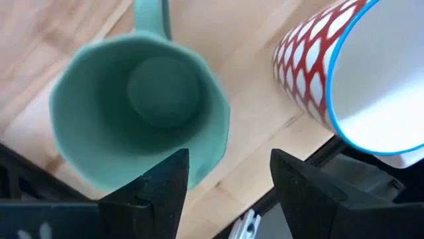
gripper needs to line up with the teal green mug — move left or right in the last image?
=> Left.
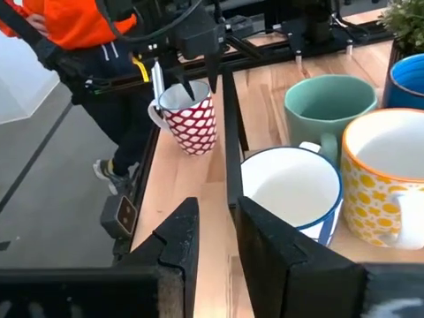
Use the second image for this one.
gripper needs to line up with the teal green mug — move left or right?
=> Right.
